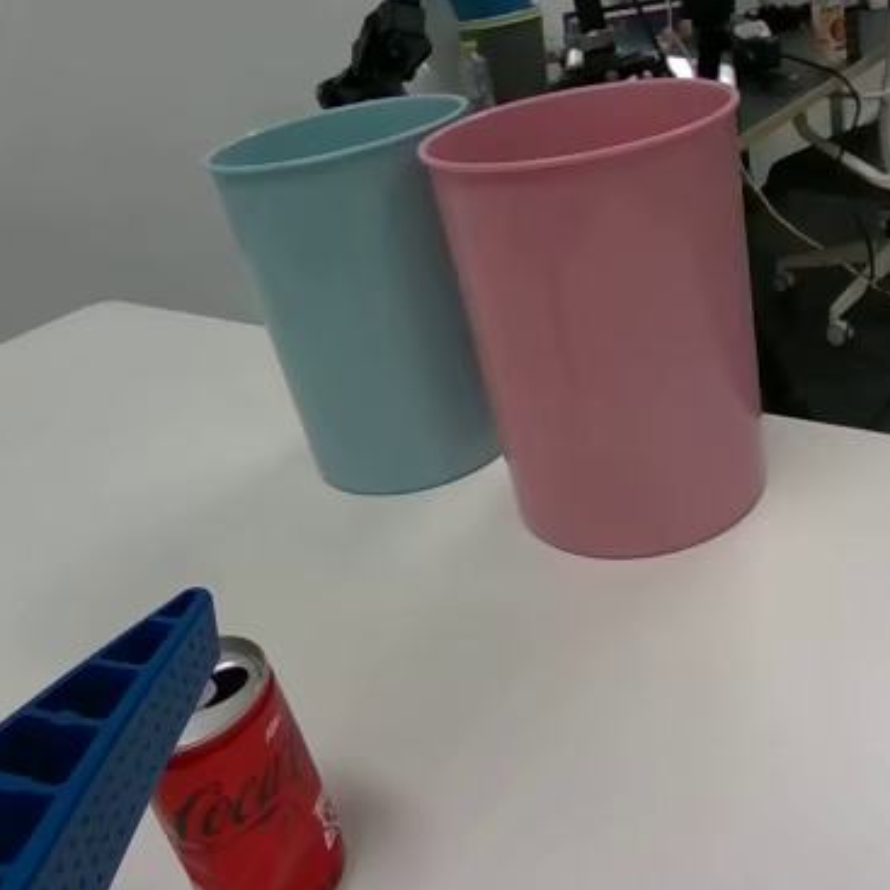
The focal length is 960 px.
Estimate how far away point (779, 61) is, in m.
2.189
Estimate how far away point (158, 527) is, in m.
0.624
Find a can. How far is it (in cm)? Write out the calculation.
Location: (250, 828)
Edge pixels: (166, 831), (313, 763)
Size in the image = √((313 − 166)² + (831 − 763)²) = 162 px
Physical size ≈ 5.3 cm
Distance = focal length × physical size / size in the image = 960 × 5.3 / 162 = 31.4 cm
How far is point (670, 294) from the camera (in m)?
0.447
